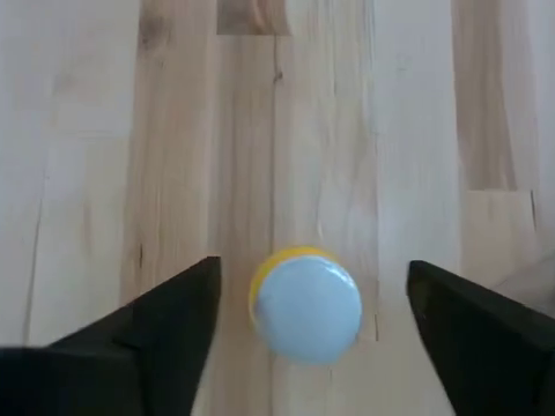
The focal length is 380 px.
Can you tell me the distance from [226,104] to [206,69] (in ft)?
0.076

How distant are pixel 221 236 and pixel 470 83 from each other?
15.9cm

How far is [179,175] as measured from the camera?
201mm

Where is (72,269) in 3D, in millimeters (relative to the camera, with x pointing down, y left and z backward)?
(32, 105, -194)

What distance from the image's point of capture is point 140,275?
19.3cm

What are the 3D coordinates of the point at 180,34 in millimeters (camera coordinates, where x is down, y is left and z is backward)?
(-98, 54, -212)

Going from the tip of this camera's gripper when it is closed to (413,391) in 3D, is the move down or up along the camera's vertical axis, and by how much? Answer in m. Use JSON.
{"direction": "down", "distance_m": 0.071}

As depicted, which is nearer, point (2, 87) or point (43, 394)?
point (43, 394)

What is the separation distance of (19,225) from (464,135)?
9.48 inches

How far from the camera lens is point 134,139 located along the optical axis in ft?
0.668

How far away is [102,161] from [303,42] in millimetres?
128

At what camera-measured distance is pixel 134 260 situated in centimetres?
19.4

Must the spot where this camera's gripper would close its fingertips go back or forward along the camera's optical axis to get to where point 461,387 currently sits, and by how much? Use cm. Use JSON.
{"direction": "back", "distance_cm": 2.8}

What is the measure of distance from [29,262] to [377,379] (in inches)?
7.33

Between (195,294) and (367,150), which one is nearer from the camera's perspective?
(195,294)

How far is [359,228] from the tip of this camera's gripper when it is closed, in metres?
0.093

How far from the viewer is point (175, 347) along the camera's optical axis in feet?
0.242

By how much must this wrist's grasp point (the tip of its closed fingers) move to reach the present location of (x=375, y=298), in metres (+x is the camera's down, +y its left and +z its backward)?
(0.027, -0.038, -0.082)

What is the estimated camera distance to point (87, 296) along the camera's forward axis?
0.629 ft

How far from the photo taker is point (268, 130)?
8.02 inches

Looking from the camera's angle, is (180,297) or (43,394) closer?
(43,394)

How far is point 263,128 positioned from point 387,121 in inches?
2.66

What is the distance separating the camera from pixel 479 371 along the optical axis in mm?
73

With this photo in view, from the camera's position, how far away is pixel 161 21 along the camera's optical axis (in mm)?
213

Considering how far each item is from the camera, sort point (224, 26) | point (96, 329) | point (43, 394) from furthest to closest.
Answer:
1. point (224, 26)
2. point (96, 329)
3. point (43, 394)

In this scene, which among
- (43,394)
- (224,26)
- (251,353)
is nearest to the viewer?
(43,394)

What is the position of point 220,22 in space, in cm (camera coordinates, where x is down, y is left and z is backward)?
(-10.4, 3.2, -21.3)
